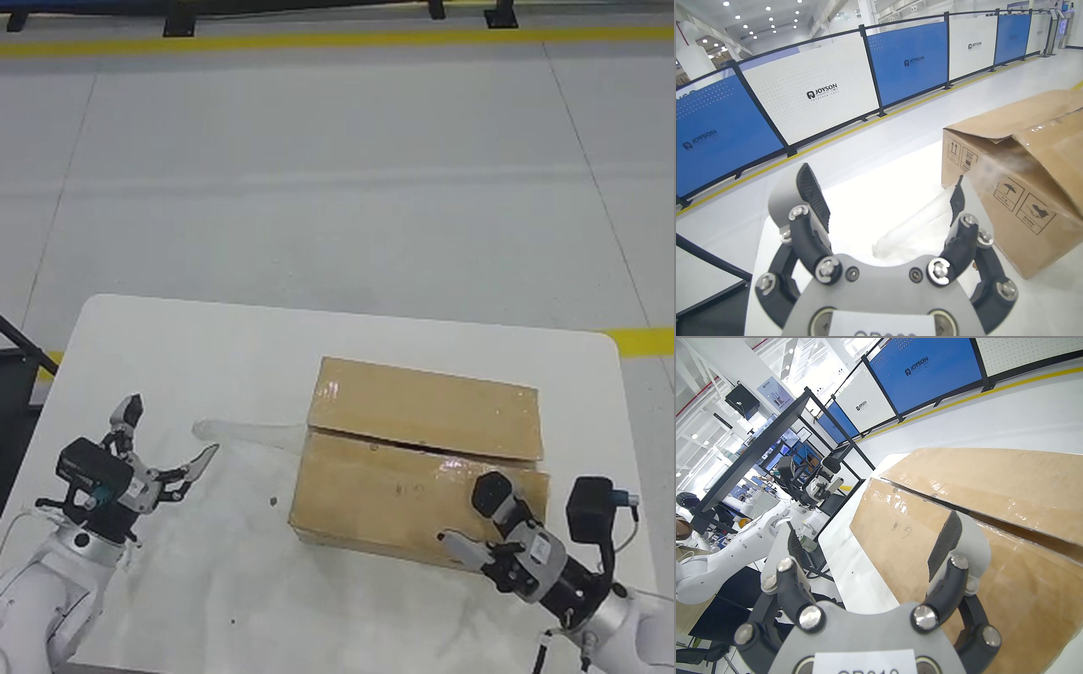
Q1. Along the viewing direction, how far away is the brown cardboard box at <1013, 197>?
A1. 191 millimetres.

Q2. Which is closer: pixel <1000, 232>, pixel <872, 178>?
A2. Pixel <1000, 232>.

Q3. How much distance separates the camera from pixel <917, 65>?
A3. 2309 millimetres.

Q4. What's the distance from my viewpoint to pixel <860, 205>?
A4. 399 millimetres.

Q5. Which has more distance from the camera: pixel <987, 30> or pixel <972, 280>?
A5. Pixel <987, 30>.

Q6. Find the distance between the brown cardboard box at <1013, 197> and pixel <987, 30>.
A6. 3824 millimetres.

